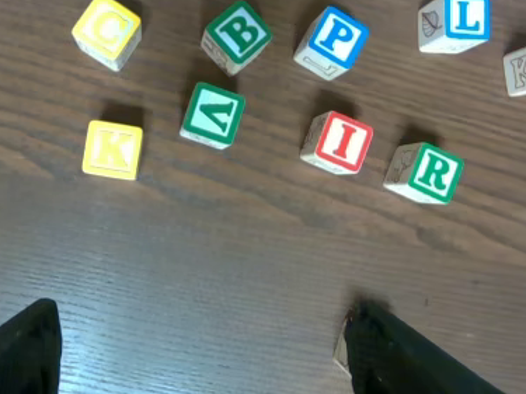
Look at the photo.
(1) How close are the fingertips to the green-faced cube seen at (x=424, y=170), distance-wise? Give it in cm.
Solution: 22.9
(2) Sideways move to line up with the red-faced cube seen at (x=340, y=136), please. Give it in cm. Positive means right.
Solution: +8.3
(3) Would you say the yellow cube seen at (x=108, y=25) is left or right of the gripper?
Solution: left
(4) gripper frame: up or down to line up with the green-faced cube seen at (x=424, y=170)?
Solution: down
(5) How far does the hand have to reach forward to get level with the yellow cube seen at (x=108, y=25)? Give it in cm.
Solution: 19.7
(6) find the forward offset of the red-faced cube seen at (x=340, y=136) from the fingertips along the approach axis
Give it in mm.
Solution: 181
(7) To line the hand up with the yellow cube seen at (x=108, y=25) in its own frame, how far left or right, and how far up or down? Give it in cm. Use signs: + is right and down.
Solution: -5.3, -2.9
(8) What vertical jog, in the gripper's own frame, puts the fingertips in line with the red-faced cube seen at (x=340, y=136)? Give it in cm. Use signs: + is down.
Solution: +3.2
